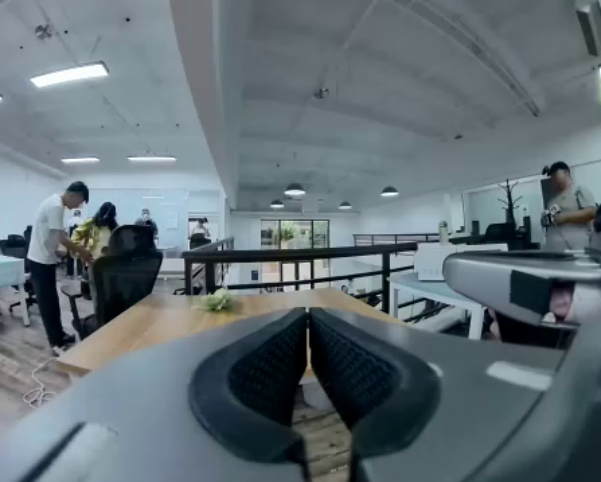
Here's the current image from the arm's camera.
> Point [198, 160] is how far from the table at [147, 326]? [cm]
571
